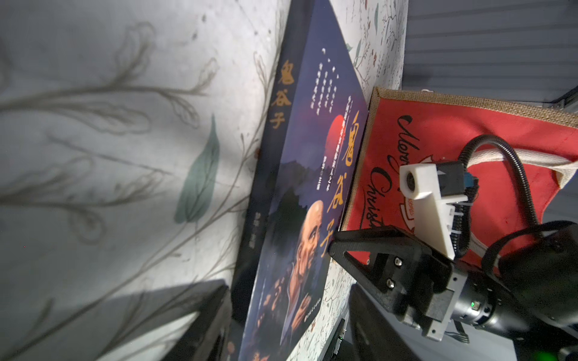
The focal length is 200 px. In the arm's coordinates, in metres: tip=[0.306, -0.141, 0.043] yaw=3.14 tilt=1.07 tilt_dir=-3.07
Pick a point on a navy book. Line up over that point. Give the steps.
Navy book: at (318, 110)
Where the gripper would land: (263, 281)
Error right in the image ~ 0.055 m
Error up in the image ~ 0.072 m
Image right, in the arm's axes = (cos(yaw), sin(yaw)) = (cos(3.14), sin(3.14)) = (-1.000, 0.002)
Image up, in the arm's axes = (-sin(yaw), cos(yaw)) = (-0.002, -1.000)
Move = error right * image right + error up * image up = 0.055 * (-1.000, 0.002) + 0.072 * (-0.002, -1.000) = (-0.055, -0.072) m
Target = tip + move = (0.306, -0.141) + (-0.055, -0.072) = (0.251, -0.213) m
Length of the move = sqrt((-0.055)**2 + (-0.072)**2) = 0.091 m
Lined up before moving (within 0.02 m)? 0.091 >= 0.02, so no
